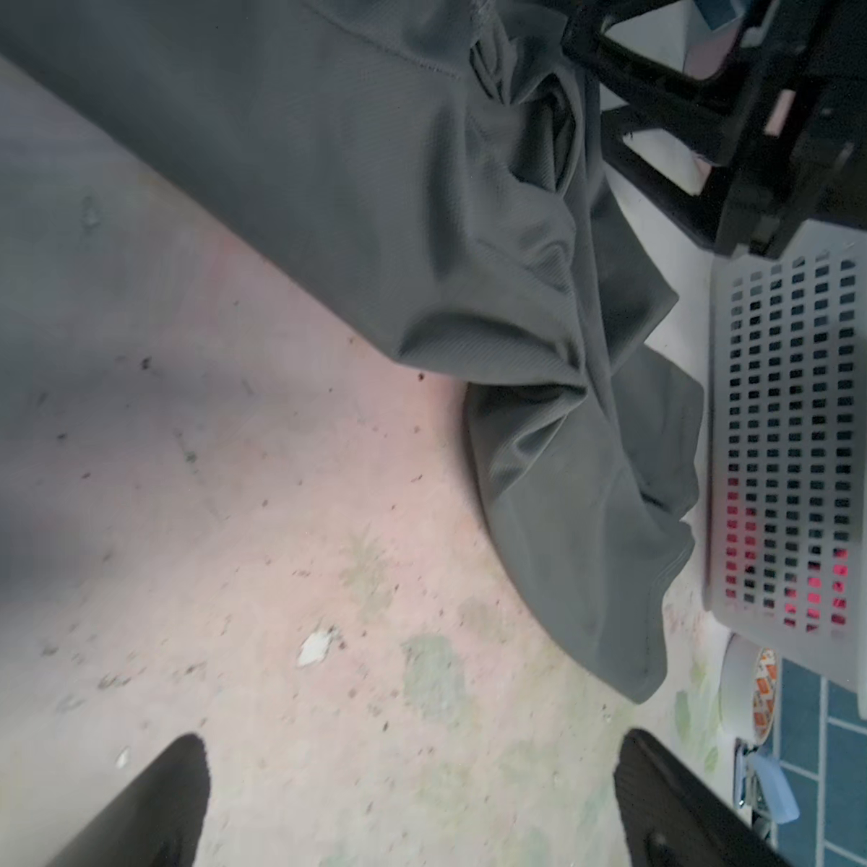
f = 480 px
<question>left or right to line up w/ the white perforated basket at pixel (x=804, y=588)?</question>
<answer>right</answer>
<question>What two moves in the plane normal to the approach direction would put the TCP in line with the grey cloth at pixel (x=380, y=136)?</question>
<answer>0.8cm to the left, 11.1cm up</answer>
<question>Along the approach axis, how far is the white perforated basket ahead of the jaws?</question>
<answer>21.4cm</answer>
